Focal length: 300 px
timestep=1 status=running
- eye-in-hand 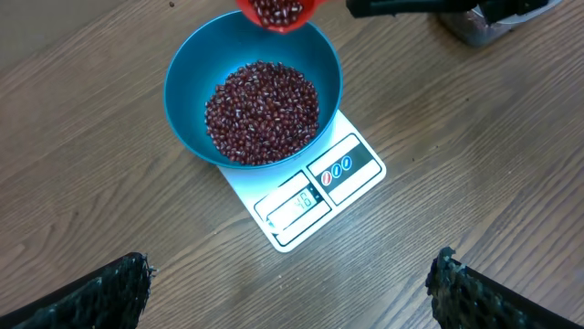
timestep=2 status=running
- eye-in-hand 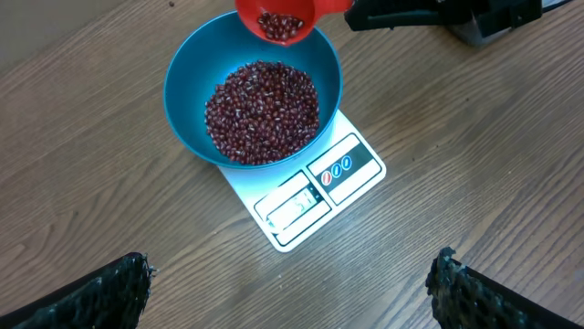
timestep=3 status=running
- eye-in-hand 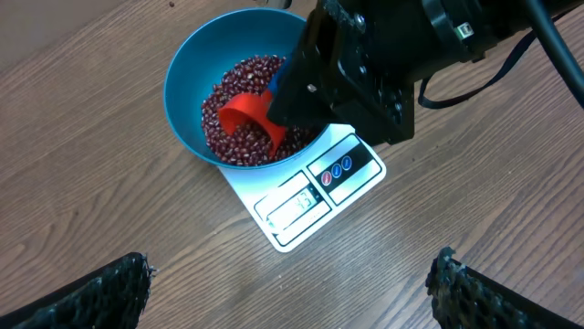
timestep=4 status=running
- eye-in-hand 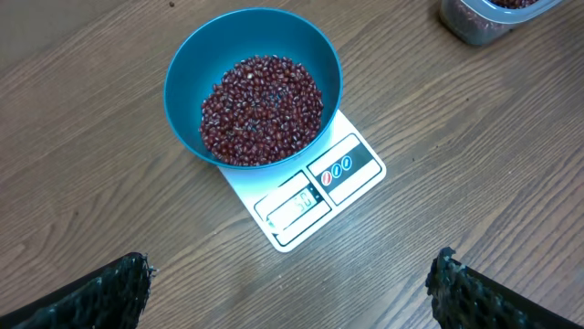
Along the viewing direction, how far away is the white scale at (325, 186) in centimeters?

around 33.0 centimetres

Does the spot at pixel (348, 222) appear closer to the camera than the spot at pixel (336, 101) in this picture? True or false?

false

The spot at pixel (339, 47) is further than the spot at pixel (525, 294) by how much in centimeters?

around 9.6 centimetres

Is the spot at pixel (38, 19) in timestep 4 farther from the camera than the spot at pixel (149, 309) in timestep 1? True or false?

true

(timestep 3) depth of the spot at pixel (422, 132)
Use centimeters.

around 35.9 centimetres

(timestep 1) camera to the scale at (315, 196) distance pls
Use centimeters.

around 32.8 centimetres

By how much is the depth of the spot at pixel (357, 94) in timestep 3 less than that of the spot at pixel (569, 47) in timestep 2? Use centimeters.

23.8 centimetres

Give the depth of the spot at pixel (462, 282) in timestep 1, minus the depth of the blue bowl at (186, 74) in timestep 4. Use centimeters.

-22.2 centimetres

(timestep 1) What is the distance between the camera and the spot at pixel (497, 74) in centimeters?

around 37.5 centimetres

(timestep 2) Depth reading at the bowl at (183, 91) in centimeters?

around 30.3 centimetres

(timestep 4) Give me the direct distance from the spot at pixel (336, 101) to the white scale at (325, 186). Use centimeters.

around 10.2 centimetres

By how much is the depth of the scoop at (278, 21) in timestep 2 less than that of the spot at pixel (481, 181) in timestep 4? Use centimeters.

10.0 centimetres

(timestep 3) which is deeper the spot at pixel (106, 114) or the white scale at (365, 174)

the spot at pixel (106, 114)

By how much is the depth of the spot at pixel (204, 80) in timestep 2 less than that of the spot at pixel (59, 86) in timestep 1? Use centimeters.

8.3 centimetres

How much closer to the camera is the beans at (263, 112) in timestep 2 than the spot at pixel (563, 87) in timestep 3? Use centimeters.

4.9 centimetres

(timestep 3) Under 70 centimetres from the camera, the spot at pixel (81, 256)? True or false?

true

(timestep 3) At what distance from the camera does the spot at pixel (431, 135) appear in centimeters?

around 35.8 centimetres

